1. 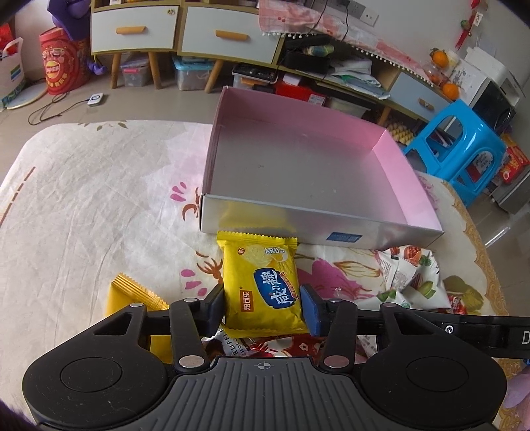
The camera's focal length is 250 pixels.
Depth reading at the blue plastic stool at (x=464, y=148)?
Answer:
Around 0.746 m.
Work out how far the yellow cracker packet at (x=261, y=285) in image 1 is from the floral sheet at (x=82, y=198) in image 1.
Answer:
Just about 0.188 m.
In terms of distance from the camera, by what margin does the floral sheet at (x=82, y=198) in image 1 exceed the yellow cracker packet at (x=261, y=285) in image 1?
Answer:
Something like 0.040 m.
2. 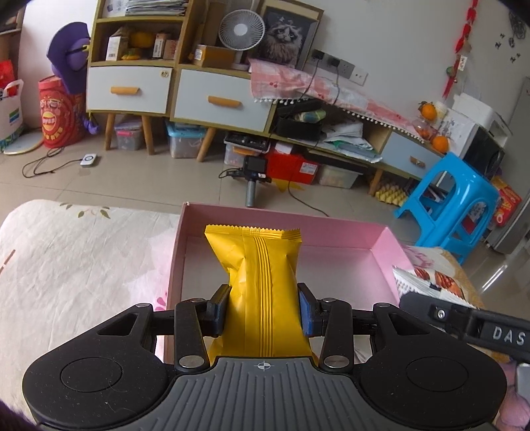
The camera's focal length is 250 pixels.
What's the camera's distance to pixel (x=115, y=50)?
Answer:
0.625 m or so.
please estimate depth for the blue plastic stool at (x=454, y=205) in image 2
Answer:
Depth: 0.822 m.
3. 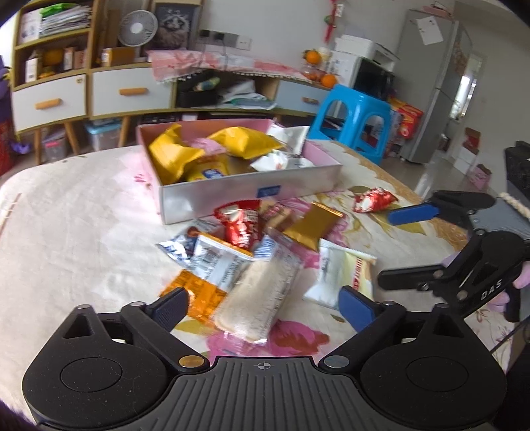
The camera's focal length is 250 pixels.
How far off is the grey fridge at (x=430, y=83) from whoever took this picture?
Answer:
It's about 1.439 m away.
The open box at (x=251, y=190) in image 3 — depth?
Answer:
Close to 0.274 m.
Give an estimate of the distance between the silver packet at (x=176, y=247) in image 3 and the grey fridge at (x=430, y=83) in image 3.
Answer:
That's roughly 2.269 m.
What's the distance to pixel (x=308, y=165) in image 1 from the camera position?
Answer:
Estimated at 0.287 m.
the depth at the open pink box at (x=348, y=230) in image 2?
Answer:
0.292 m or so.
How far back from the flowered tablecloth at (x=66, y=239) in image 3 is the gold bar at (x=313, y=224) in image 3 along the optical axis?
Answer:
by 0.082 m
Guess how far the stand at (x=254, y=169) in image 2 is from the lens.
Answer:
I'd say 0.844 m.
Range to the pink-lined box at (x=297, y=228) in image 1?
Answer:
Maybe 0.202 m.
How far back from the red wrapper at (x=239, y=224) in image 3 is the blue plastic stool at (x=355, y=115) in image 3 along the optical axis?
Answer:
Just about 0.854 m.
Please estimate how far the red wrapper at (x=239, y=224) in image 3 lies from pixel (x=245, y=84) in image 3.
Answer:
It's about 1.178 m.
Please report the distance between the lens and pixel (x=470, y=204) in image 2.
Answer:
Pixel (x=470, y=204) in image 2 sits about 0.772 m away.
